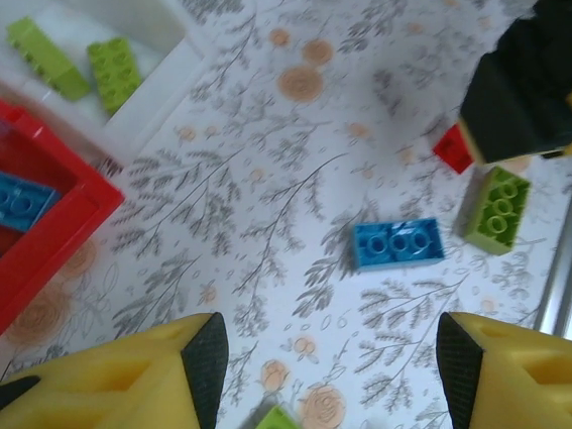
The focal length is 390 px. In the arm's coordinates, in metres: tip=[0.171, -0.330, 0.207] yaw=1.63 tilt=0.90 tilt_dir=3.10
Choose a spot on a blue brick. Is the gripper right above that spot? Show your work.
Blue brick: pixel (396, 244)
Where the gripper would land: (299, 359)
Gap right in the image: about 0.070 m
Gap up in the image: about 0.076 m
Image right, in the arm's axes = (cos(yaw), sin(yaw)) = (cos(1.63), sin(1.63)) = (-0.059, 0.998)
Image up, in the arm's axes = (-sin(yaw), cos(yaw)) = (-0.998, -0.059)
Move = gap right * image right + gap up * image up = 0.070 * (-0.059, 0.998) + 0.076 * (-0.998, -0.059) = (-0.080, 0.065) m
Target = tip + move = (0.171, -0.330) + (-0.080, 0.065) = (0.091, -0.265) m
Distance to move = sqrt((-0.080)^2 + 0.065^2) = 0.103 m
Lined up (within 0.02 m)? 0.103 >= 0.02, so no
